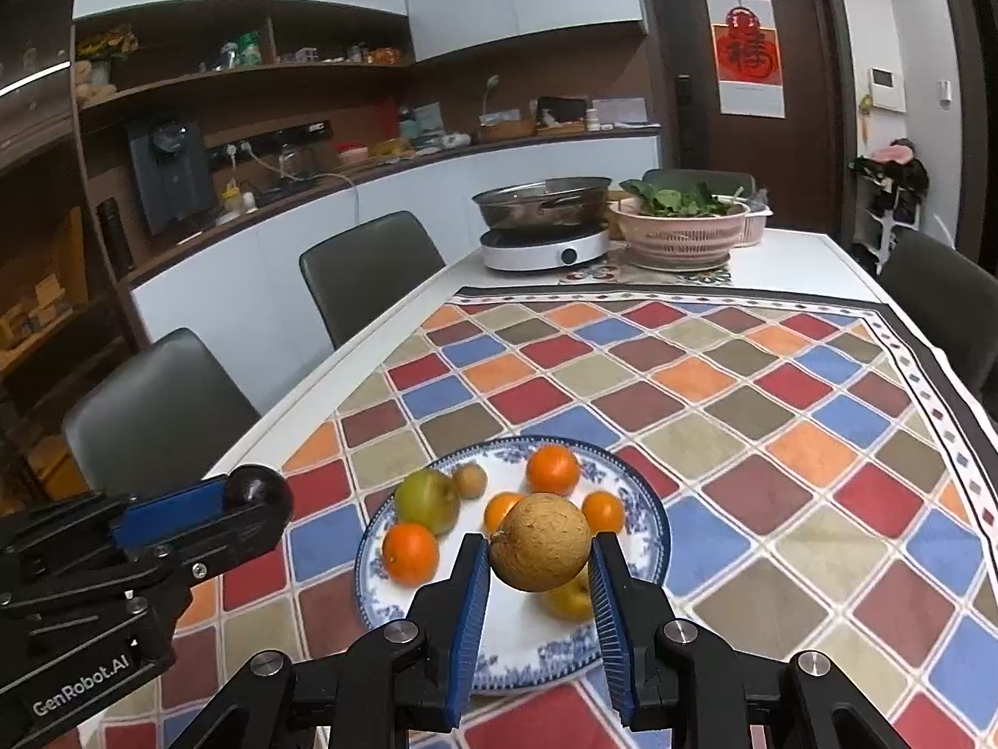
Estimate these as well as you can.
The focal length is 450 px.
How far apart are the brown fruit at 541,543 and the green fruit at 427,497 in real space, point to point? Measure in centimeters.
20.8 centimeters
From where the camera stands, is the blue-and-white plate at 529,650 or the green fruit at 427,497 closer?
the blue-and-white plate
What's the grasp width for the brown fruit at 541,543? Measure in centimeters.
2.4 centimeters
Please report the distance between the lens and the brown fruit at 541,543. Measure in centimeters.
11.0 centimeters
